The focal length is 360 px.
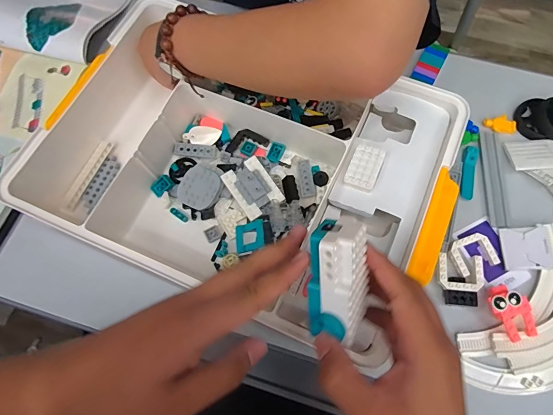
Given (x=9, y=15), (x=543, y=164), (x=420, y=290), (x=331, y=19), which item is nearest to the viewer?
(x=420, y=290)

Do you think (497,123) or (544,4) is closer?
(497,123)

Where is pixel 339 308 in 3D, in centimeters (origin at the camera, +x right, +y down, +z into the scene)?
(4.2, 6.7, 23.3)

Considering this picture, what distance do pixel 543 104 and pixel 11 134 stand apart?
2.234ft

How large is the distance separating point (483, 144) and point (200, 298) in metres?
0.394

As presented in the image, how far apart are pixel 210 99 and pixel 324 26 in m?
0.220

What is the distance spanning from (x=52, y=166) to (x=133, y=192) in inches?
3.66

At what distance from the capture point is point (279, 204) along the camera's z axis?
404mm

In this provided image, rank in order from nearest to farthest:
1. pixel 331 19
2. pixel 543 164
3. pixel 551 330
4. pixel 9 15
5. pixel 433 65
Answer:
pixel 331 19
pixel 551 330
pixel 543 164
pixel 433 65
pixel 9 15

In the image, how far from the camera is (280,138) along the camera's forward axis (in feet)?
1.466

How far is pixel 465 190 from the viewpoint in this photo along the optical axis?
413mm

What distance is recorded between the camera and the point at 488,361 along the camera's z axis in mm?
351

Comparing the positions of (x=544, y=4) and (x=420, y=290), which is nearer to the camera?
(x=420, y=290)

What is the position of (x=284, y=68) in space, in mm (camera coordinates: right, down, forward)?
(8, -122, 313)

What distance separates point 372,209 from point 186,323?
0.721ft

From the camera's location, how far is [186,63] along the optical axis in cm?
36.5

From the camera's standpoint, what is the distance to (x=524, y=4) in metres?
1.217

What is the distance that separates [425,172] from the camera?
0.365 meters

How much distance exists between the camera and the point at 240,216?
0.422 metres

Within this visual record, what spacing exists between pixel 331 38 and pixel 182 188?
0.796 ft

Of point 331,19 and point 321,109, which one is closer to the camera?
point 331,19

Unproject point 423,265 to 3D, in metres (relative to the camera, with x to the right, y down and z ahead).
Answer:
(0.142, 0.056, 0.332)

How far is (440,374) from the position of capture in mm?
204
